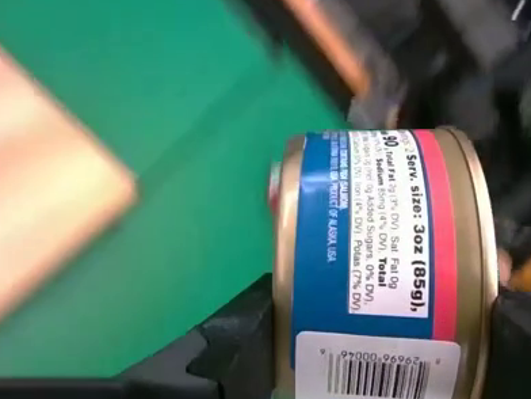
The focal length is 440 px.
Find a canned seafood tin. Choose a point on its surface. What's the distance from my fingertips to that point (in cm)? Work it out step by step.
Where the fingertips would meet: at (360, 291), depth ≈ 11.0 cm
Canned seafood tin: at (386, 243), depth ≈ 8.4 cm
Ahead = object depth - fingertip depth = 8.4 - 11.0 = -2.6 cm
Right of the fingertips ≈ 0.3 cm
Down from the fingertips ≈ -1.4 cm
Total distance = √(ahead² + right² + down²) = √((-2.6)² + 0.3² + (-1.4)²) = 3.0 cm
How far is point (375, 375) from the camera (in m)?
0.087
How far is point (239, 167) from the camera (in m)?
0.411
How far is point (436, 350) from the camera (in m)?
0.084
